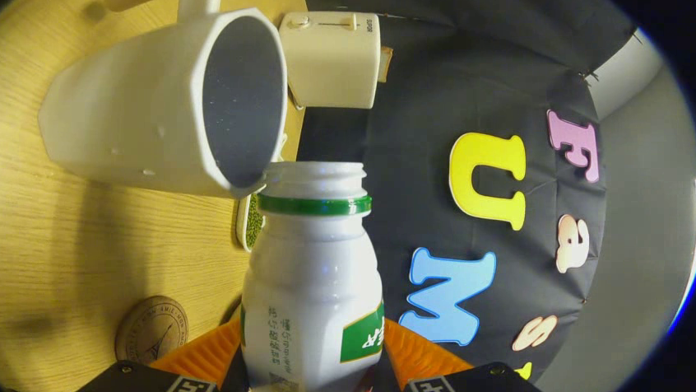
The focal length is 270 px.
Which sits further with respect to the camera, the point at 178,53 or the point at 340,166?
the point at 340,166

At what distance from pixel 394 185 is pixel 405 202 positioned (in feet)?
0.197

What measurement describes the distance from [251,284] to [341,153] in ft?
2.263

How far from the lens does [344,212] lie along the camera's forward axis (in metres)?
0.082

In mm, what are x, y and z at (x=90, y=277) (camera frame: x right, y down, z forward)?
(-153, 54, 97)

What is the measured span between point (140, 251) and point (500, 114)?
3.486 feet

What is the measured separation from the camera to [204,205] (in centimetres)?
24.8

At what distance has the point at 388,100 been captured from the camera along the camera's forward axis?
2.610 feet

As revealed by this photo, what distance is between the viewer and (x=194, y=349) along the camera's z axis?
0.083m

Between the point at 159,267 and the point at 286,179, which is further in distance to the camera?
the point at 159,267

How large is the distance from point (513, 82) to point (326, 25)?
0.930 meters

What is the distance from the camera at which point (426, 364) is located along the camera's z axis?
3.30 inches

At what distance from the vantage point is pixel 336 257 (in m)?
0.081

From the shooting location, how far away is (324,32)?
0.334m

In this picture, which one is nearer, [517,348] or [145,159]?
[145,159]

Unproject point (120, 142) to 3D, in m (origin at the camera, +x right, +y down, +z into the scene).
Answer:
(-0.072, -0.022, 0.062)

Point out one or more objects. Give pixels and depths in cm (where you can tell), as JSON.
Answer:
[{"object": "white faceted cup", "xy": [152, 114], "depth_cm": 5.7}, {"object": "wooden table", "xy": [29, 235]}, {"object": "cream toaster", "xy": [331, 58], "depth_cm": 35.4}, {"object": "round cork coaster", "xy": [152, 329], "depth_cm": 14.1}, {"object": "white plastic bottle", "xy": [312, 291], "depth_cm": 7.6}]

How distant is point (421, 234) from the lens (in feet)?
2.396
